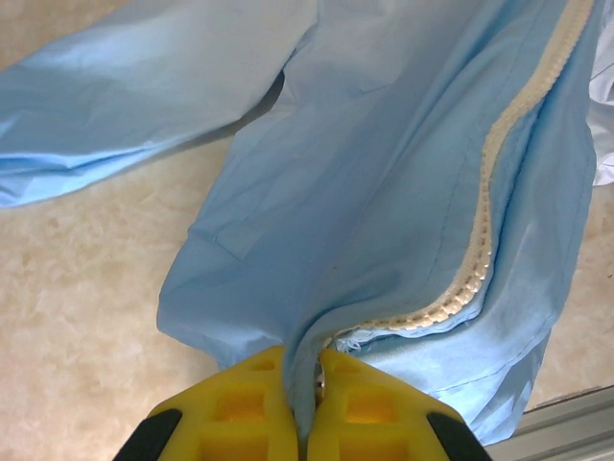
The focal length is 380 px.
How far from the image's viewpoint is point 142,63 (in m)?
0.41

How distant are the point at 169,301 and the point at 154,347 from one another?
0.192 ft

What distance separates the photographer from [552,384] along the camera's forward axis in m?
0.41

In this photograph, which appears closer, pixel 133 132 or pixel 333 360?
pixel 333 360

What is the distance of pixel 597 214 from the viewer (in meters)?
0.44

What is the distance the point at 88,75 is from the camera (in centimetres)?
39.8

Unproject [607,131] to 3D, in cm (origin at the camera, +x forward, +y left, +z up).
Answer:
(39.7, -32.6, 10.9)

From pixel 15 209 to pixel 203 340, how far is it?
262 millimetres

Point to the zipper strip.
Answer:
(484,203)

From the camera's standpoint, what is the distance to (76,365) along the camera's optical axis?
397 mm

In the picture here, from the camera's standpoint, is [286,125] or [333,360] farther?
[286,125]

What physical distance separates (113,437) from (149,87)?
14.62 inches

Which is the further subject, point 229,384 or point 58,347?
point 58,347

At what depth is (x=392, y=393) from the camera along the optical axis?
72 millimetres

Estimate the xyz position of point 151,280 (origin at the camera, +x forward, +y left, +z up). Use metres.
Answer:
(0.412, 0.164, -0.052)

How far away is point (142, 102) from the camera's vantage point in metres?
0.40

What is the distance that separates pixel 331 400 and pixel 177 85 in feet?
1.36

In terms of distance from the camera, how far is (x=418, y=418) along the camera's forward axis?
0.06m
